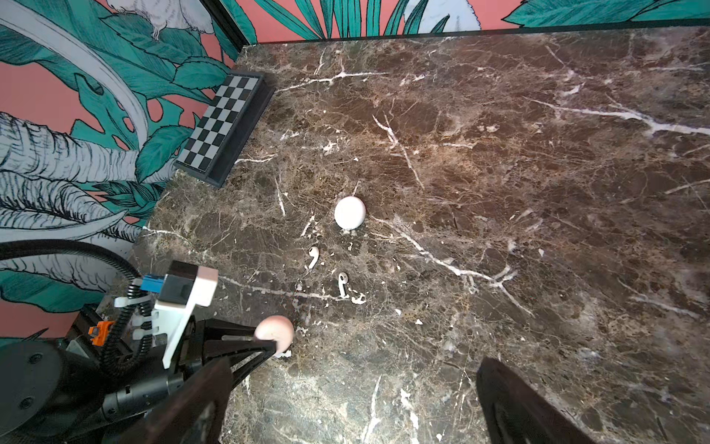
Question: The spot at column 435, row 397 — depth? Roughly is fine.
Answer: approx. 28 centimeters

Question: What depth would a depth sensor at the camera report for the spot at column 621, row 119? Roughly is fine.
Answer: approx. 31 centimeters

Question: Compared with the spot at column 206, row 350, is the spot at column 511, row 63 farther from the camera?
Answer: yep

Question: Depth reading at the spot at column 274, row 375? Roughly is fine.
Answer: approx. 36 centimeters

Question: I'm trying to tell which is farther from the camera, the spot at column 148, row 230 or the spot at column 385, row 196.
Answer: the spot at column 148, row 230

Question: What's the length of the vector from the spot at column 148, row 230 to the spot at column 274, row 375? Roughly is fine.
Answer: approx. 45 centimeters

